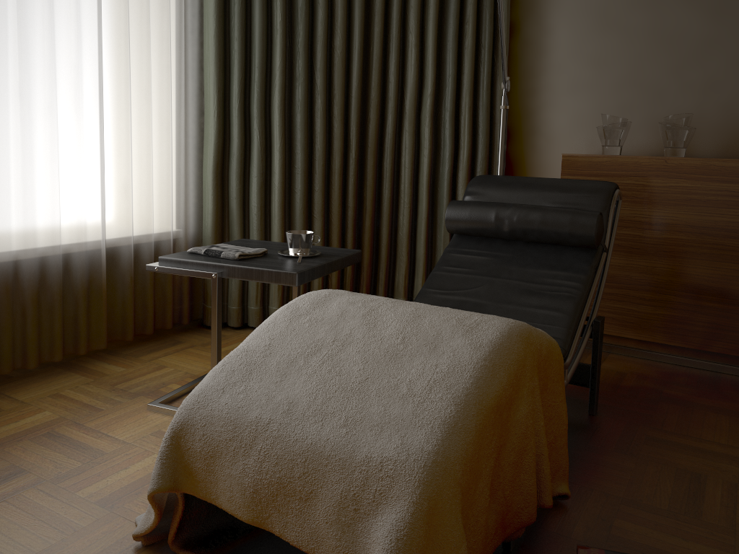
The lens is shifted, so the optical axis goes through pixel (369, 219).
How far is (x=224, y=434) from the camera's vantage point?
126 cm

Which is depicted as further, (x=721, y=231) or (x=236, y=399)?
(x=721, y=231)

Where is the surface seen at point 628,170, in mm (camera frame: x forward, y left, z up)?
(2800, -1136, 216)

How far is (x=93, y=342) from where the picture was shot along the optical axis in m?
2.60

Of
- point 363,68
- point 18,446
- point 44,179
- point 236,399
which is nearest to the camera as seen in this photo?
point 236,399

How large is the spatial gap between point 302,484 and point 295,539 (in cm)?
10

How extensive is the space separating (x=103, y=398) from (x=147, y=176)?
97 centimetres

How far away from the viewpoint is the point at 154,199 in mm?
2829

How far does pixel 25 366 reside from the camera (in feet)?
7.75

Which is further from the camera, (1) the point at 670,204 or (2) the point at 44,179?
(1) the point at 670,204

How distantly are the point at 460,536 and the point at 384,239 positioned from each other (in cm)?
225

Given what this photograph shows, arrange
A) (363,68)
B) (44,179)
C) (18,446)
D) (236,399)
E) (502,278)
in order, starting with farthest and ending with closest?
(363,68)
(44,179)
(502,278)
(18,446)
(236,399)

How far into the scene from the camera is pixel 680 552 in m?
1.46

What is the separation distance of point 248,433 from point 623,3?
286 centimetres

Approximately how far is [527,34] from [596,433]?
2.16 metres

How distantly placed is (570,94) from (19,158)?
8.42ft

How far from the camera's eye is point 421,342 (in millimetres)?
1371

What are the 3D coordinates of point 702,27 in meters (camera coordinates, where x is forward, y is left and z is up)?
(2.99, -1.56, 0.91)

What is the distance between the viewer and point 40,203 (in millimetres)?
2373

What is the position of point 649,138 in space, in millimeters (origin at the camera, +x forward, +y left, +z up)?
(3151, -1386, 400)

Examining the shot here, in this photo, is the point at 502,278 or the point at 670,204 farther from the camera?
the point at 670,204

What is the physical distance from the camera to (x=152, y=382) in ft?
7.79

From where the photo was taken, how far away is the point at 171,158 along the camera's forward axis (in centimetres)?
284
